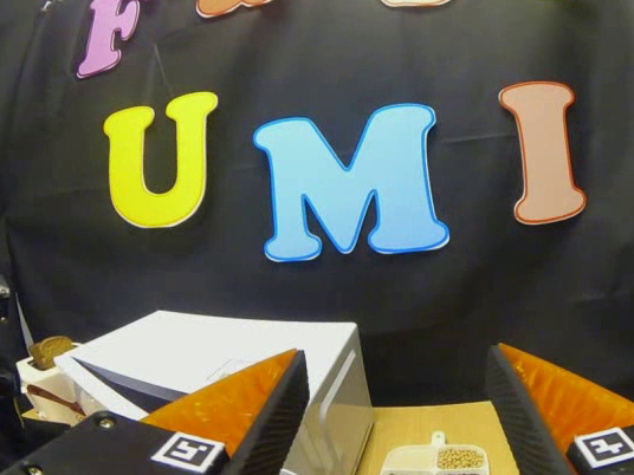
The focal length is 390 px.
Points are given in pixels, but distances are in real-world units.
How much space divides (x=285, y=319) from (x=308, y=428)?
1.313 feet

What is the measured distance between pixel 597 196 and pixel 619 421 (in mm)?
671

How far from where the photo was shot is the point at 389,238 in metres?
0.673

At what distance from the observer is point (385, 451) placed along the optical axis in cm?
51.7

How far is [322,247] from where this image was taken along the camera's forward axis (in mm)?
708

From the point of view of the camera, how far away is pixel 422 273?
66.7 cm

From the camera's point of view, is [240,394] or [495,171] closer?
[240,394]

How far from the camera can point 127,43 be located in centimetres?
77.1

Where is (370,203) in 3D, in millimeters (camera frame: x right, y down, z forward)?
(98, -70, 682)

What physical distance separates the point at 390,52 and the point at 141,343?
0.731m

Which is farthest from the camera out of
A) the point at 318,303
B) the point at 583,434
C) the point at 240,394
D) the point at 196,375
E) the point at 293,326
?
the point at 318,303

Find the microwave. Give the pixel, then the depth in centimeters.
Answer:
(239, 353), 49.4 centimeters

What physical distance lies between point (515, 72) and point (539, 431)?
720 mm

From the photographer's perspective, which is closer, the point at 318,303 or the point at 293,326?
the point at 293,326

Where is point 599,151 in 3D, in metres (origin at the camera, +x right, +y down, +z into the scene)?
(0.528, -0.174, 0.549)

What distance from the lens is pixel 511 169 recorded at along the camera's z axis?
1.985ft

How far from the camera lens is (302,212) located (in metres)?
0.709

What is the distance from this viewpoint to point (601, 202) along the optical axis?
1.834ft
